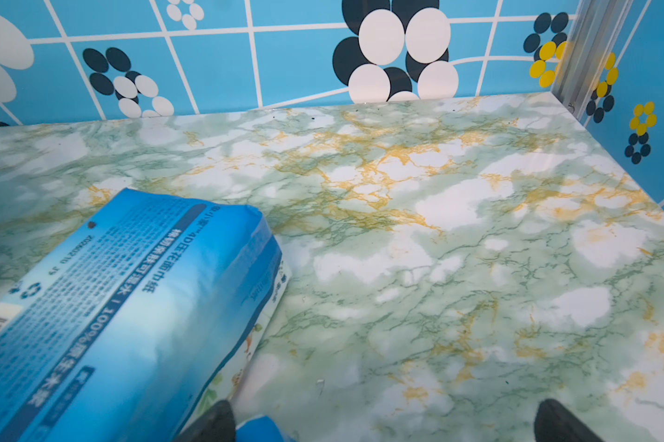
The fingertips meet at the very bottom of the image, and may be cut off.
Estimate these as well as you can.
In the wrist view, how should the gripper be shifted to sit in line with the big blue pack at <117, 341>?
0.10 m left / 0.00 m up

